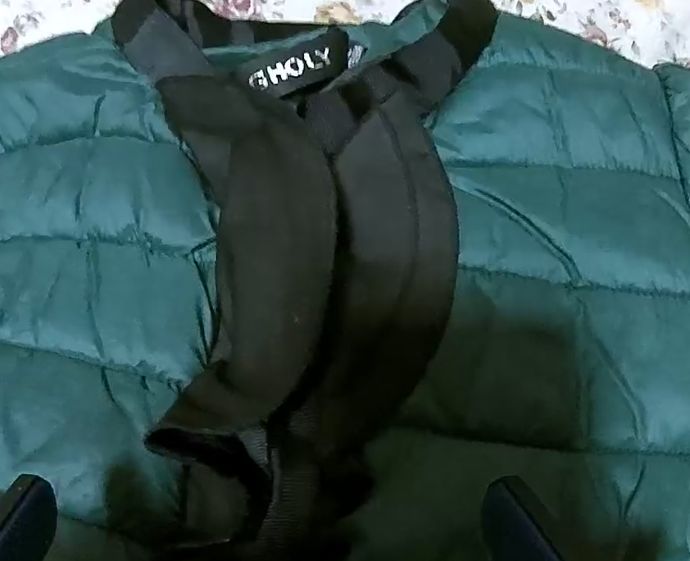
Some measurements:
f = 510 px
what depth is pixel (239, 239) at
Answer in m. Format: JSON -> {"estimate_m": 0.161}
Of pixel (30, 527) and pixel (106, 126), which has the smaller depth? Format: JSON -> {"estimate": "pixel (30, 527)"}
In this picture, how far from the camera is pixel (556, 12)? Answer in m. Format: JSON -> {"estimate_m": 0.232}
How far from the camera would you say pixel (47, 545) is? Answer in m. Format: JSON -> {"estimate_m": 0.085}
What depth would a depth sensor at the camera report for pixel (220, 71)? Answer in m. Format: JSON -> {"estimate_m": 0.194}
